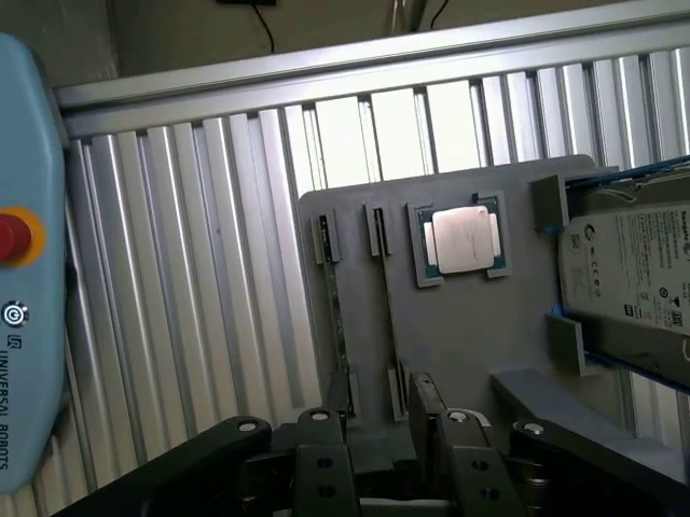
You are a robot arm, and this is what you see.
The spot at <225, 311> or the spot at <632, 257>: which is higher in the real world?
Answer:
It's the spot at <632, 257>.
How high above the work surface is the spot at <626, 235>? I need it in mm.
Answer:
Its height is 86 millimetres.
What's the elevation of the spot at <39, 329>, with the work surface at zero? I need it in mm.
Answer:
It's 39 millimetres up.
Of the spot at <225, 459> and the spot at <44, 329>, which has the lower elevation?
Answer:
It's the spot at <44, 329>.
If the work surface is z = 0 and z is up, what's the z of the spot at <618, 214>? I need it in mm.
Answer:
It's 82 millimetres up.
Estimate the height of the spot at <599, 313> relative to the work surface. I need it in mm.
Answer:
It's 55 millimetres up.
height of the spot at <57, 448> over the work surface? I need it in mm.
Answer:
It's 0 millimetres up.
